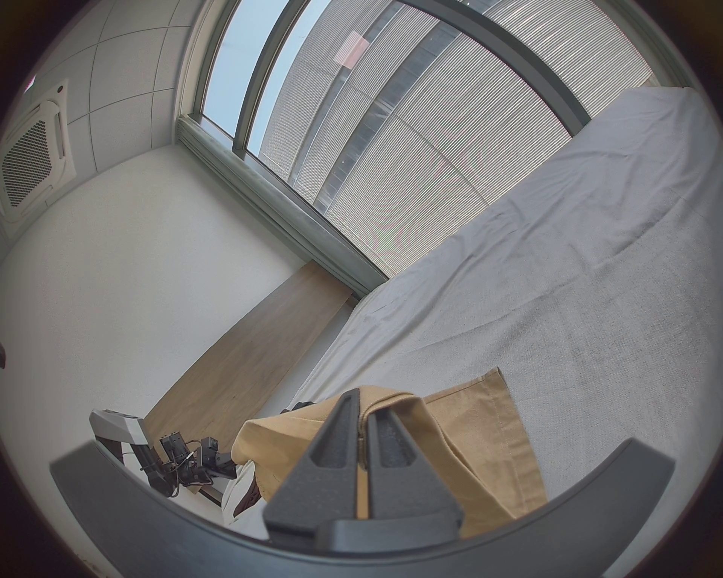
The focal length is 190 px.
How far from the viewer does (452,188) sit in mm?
832

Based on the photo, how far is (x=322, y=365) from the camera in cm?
90.1

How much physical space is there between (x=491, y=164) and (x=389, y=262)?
2.634 ft

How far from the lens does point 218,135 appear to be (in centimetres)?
117.1

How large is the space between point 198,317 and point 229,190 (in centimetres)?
108.4

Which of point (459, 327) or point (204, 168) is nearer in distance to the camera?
point (459, 327)

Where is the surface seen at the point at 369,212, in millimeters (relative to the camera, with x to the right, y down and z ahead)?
(56, -469, 1139)

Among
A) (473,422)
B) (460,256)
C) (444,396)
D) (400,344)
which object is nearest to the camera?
(473,422)

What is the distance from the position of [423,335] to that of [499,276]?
213mm

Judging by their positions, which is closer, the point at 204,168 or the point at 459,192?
the point at 459,192

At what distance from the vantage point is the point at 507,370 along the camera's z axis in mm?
204

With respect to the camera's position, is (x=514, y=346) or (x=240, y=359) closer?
(x=514, y=346)

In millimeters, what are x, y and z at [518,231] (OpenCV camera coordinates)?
(389, -142, 390)

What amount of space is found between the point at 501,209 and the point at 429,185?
1.388ft

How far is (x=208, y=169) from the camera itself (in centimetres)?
128.0

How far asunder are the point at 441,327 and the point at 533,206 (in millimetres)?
422

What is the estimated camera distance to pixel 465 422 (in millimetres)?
193

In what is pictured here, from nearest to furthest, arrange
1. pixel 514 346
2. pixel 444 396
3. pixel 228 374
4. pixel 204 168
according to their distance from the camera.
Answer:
1. pixel 514 346
2. pixel 444 396
3. pixel 228 374
4. pixel 204 168

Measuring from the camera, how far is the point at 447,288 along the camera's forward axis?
506mm

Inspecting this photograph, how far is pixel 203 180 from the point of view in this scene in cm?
122.8

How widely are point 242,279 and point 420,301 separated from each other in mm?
1067

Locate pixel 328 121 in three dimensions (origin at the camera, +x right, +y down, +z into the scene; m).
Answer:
(-0.185, -0.972, 0.909)

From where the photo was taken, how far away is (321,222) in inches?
50.88
